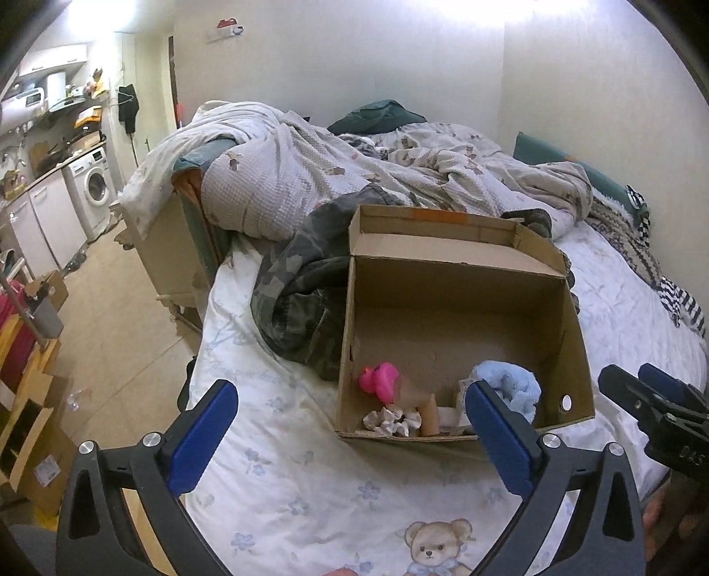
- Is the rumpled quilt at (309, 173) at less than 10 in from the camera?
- no
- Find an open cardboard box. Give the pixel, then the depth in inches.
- (571, 349), 9.9 in
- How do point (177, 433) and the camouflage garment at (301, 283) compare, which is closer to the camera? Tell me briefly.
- Should be point (177, 433).
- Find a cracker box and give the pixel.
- I can't find the cracker box in this picture.
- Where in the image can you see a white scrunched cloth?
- (392, 419)
